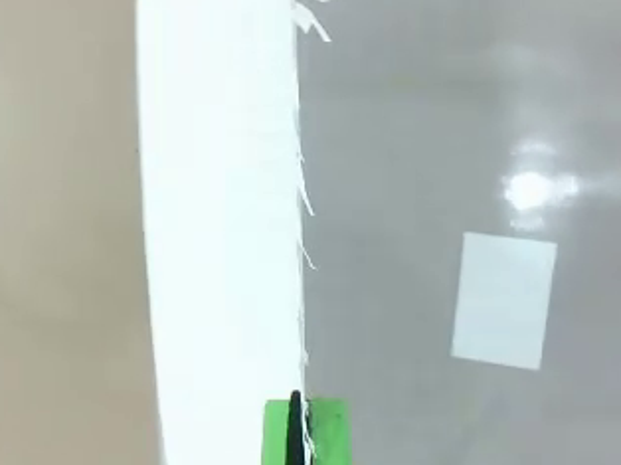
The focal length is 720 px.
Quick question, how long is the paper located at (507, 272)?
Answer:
About 0.049 m
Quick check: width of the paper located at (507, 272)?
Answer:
About 0.035 m
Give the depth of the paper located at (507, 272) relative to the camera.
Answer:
About 0.268 m
